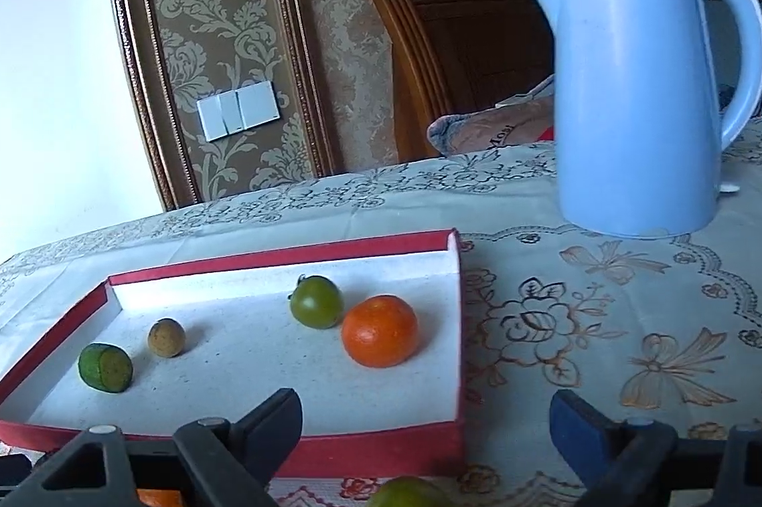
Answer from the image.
1. With only a small cloth at hand, which would be easier to cover completely, the green tomato-like fruit near 315,299 or the light blue electric kettle?
The green tomato-like fruit
2. If a sheet slid horizontally across the camera's lens and covered the orange near 378,332 before the light blue electric kettle, which side did it come in from, right or left?
Left
3. If you traced a finger across the picture starting from its right side, would it hit the light blue electric kettle after the green tomato-like fruit near 315,299?
No
4. If you resized a life-size image of the light blue electric kettle to match the actual dimensions of the orange near 378,332, would you be enlarging it?
No
5. Turn the image a quarter turn counterclockwise. Which of the light blue electric kettle or the green tomato-like fruit near 315,299 would then be further left?
The light blue electric kettle
